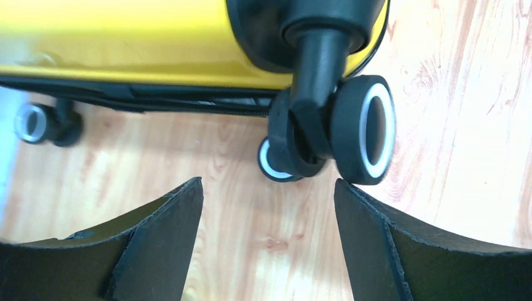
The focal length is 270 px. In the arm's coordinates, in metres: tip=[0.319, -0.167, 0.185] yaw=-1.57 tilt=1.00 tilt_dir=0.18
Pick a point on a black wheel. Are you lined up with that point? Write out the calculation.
Black wheel: pixel (362, 116)
Going straight down, the gripper lands at: (307, 181)
Gap right in the picture ≈ 0.048 m
Gap up in the picture ≈ 0.031 m
Picture right, in the arm's axes = (cos(yaw), sin(yaw)) = (cos(-1.57), sin(-1.57)) = (0.001, -1.000)
Picture up, in the arm's axes = (-sin(yaw), cos(yaw)) = (1.000, 0.001)
Move = gap right · picture right + gap up · picture up = 0.048 · (0.001, -1.000) + 0.031 · (1.000, 0.001) = (0.031, -0.048) m
New position = tip + move = (0.319, -0.167) + (0.031, -0.048) = (0.350, -0.215) m
Length of the move = √(0.031² + (-0.048)²) = 0.057 m
Lined up (within 0.02 m)? 0.057 ≥ 0.02, so no
